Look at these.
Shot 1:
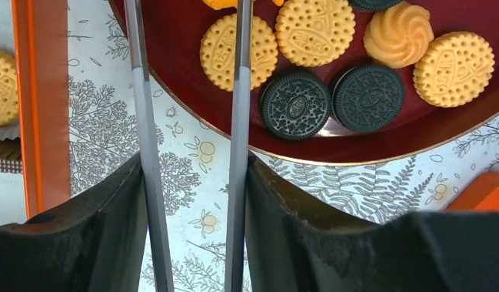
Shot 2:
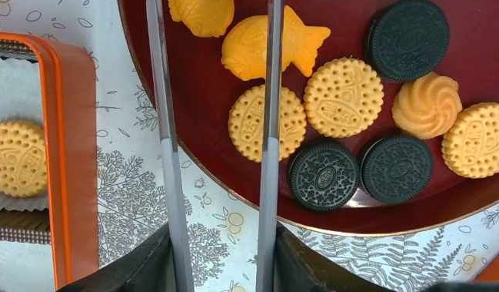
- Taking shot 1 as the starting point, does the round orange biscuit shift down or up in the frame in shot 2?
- Down.
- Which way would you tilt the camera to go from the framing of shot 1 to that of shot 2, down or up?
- Up.
